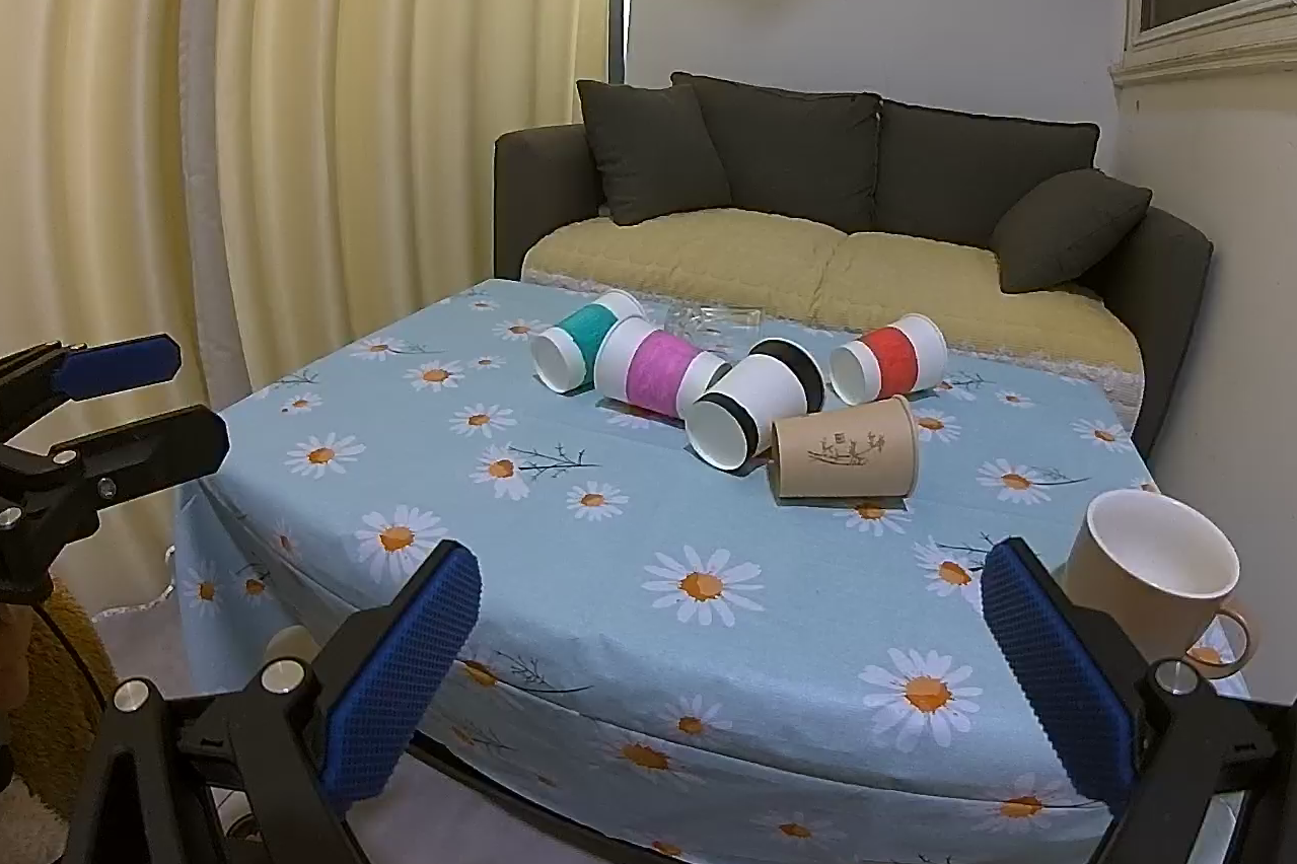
Operator: If this photo were rotated a quarter turn clockwise, would the beige mug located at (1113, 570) end up above or below the brown kraft paper cup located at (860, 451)?
(A) above (B) below
Robot: B
Operator: Suppose the image is cut in two down the middle and only the right piece is saved. Is the brown kraft paper cup in the saved piece?
(A) yes (B) no
Robot: A
Operator: In a camera frame with z pointing forward, is the z-offset from the brown kraft paper cup to the beige mug negative or positive?
(A) negative (B) positive
Robot: A
Operator: Does hugging the left side of the frame give less or more clearance from the beige mug than hugging the right side?
(A) less (B) more
Robot: B
